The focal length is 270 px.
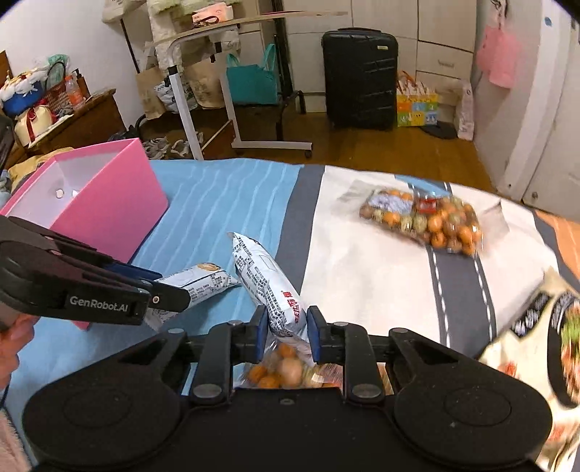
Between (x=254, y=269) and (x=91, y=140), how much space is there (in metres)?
1.193

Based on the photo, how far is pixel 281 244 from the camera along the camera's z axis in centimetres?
28.1

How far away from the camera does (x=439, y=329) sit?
193mm

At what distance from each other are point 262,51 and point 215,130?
567 millimetres

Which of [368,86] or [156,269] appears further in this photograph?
[368,86]

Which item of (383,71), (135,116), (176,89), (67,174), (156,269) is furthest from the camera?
(135,116)

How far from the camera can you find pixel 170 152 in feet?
4.332

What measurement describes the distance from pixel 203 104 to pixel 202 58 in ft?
0.926

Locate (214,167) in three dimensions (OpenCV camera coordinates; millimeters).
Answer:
(-110, -129, 388)

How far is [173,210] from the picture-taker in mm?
338

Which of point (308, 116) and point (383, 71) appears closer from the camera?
point (383, 71)

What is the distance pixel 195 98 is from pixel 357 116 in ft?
2.873

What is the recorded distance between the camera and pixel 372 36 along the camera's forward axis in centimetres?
87.9

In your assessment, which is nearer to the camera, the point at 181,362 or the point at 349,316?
the point at 181,362

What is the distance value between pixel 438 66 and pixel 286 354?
1626 mm

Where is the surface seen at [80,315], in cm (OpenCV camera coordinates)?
(-9.1, 2.8, 9.2)

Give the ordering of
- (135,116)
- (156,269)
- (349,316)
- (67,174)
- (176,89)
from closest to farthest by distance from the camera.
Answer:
(349,316), (156,269), (67,174), (176,89), (135,116)

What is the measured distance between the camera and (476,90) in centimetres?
100.6

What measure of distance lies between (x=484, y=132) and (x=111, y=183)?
60.35 inches

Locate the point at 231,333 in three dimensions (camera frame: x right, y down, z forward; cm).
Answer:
(-2.0, 3.0, 9.5)

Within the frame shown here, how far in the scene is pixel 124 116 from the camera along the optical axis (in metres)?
1.329

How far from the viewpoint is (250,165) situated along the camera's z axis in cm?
38.5

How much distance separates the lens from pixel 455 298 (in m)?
0.209
